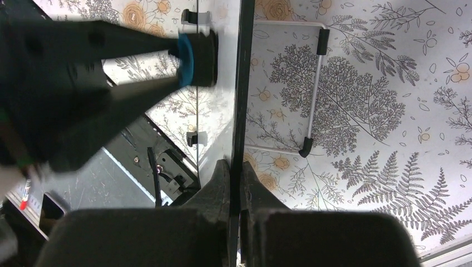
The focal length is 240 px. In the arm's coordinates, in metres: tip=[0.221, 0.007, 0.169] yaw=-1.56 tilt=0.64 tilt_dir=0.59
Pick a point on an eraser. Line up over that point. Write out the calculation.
Eraser: pixel (191, 51)
Where the gripper would land: (289, 106)
Error right in the image ~ -0.035 m
Error up in the image ~ 0.065 m
Image right, in the arm's axes = (cos(yaw), sin(yaw)) = (cos(-1.56), sin(-1.56)) = (0.011, -1.000)
Image up, in the arm's axes = (-sin(yaw), cos(yaw)) = (1.000, 0.011)
Move = error right * image right + error up * image up = -0.035 * (0.011, -1.000) + 0.065 * (1.000, 0.011) = (0.065, 0.036) m
Target = tip + move = (0.221, 0.007) + (0.065, 0.036) = (0.286, 0.043) m
Distance to move = sqrt(0.065**2 + 0.036**2) = 0.074 m
Lined up already (within 0.02 m)? 0.074 >= 0.02, so no
